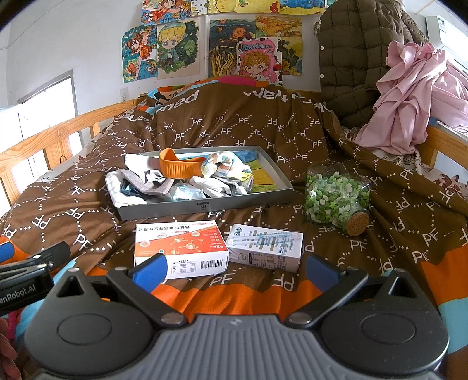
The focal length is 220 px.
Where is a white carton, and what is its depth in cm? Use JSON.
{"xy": [278, 248], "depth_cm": 30.4}
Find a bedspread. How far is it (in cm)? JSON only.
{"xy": [416, 230], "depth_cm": 26.3}
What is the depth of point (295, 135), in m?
0.605
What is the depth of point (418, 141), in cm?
39.9
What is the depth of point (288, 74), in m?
1.034
